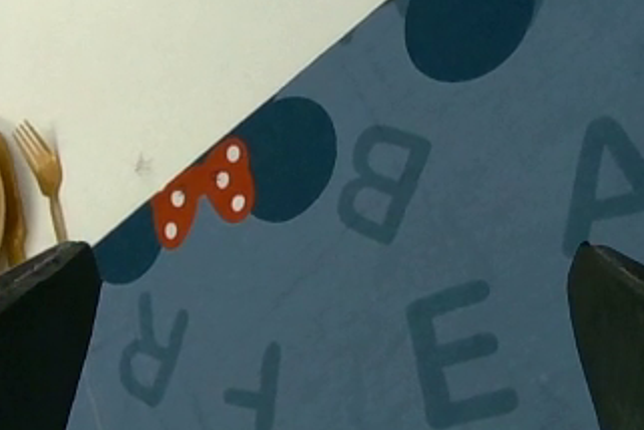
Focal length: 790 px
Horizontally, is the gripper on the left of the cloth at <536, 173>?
Yes.

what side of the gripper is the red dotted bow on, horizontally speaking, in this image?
Left.

